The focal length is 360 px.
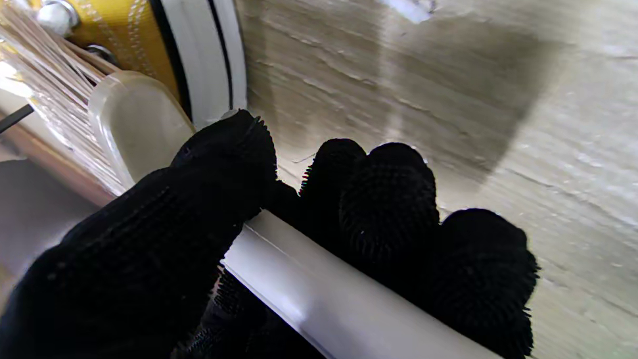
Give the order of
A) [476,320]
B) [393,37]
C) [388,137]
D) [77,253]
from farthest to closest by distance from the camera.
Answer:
[388,137]
[393,37]
[476,320]
[77,253]

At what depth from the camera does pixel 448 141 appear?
12.2cm

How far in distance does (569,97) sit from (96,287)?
0.110 meters

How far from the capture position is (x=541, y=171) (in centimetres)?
11.1

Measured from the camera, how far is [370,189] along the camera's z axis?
0.294 feet

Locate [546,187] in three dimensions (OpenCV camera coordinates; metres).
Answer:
(0.066, 0.002, 0.114)

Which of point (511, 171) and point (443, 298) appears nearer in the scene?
point (443, 298)

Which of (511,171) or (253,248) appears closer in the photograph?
(253,248)

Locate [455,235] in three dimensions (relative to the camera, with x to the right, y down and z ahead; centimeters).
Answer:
(3.1, 1.3, 8.8)

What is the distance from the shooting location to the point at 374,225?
0.088 meters

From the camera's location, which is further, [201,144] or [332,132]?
[332,132]

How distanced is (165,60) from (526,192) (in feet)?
0.406

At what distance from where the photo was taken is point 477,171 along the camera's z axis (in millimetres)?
124

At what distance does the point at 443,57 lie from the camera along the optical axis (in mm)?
104

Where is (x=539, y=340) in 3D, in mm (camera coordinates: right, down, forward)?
(96, 71, 168)

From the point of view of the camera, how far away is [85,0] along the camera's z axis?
0.099 metres

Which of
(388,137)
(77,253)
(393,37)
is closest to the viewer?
(77,253)

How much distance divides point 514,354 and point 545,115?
0.059 metres

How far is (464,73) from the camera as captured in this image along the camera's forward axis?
104 mm

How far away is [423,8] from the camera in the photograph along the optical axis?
97mm

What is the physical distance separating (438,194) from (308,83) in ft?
0.210

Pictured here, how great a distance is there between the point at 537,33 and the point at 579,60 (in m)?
0.011

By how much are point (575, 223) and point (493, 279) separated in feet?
0.180
